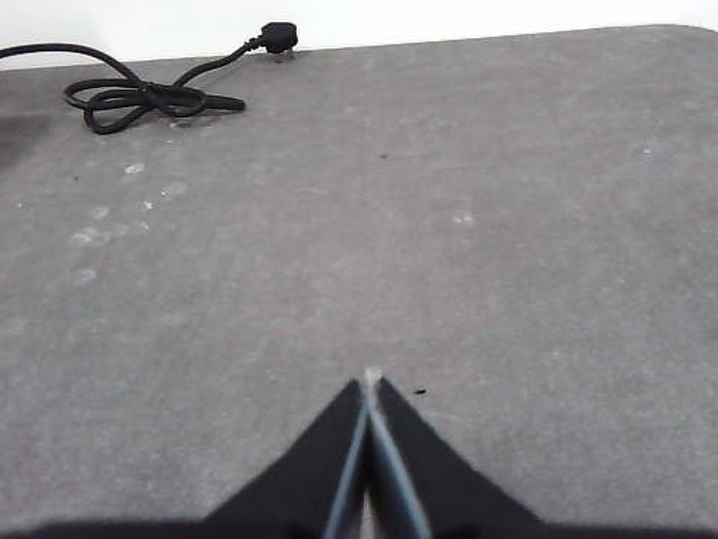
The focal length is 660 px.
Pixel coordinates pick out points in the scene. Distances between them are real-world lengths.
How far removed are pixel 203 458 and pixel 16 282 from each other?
0.182 meters

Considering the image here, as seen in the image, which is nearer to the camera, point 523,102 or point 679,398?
point 679,398

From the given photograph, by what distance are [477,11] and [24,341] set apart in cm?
56.9

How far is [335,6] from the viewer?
696mm

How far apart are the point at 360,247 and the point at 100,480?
0.615 feet

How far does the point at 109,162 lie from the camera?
19.74 inches

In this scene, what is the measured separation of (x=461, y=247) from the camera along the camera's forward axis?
38.0 cm

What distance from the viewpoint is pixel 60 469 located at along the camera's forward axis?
10.45 inches

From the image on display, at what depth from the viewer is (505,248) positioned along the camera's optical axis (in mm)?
376

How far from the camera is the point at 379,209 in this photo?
42.2 cm

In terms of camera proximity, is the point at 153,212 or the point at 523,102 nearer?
the point at 153,212

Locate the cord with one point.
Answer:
[146,97]

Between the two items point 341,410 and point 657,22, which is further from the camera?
point 657,22

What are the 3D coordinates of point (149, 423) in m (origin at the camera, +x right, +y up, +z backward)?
(-0.089, -0.065, -0.282)

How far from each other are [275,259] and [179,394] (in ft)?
0.360

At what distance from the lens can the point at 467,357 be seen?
0.304m

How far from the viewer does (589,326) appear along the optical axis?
1.037 ft

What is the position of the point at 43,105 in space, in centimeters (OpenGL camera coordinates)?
(-28.8, 15.1, -61.3)
